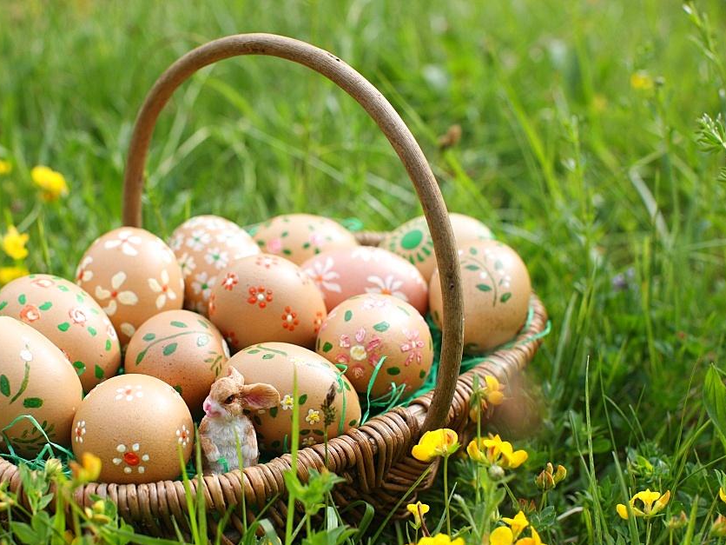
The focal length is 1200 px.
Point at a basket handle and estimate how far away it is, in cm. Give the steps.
Position in the image: (386, 127)
Edge pixels: (185, 54), (459, 294)
Apparent size = √((459 - 185)² + (294 - 54)²) = 364 px
Real size ≈ 13.9 cm
Distance = focal length · real size / apparent size = 1200 · 13.9 / 364 = 45.8 cm
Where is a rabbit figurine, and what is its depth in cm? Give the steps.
Position in the image: (232, 422)
Edge pixels: (216, 473), (244, 378)
Apparent size = √((244 - 216)² + (473 - 378)²) = 99 px
Real size ≈ 3.8 cm
Distance = focal length · real size / apparent size = 1200 · 3.8 / 99 = 46.1 cm
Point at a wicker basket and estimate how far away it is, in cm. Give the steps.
Position in the image: (343, 455)
Edge pixels: (165, 534), (421, 151)
Apparent size = √((421 - 165)² + (534 - 151)²) = 461 px
Real size ≈ 17.4 cm
Distance = focal length · real size / apparent size = 1200 · 17.4 / 461 = 45.3 cm
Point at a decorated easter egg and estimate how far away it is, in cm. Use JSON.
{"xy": [16, 384], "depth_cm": 45.3}
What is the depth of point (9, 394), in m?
0.452
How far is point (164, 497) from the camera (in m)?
0.425
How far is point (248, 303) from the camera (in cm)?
51.0
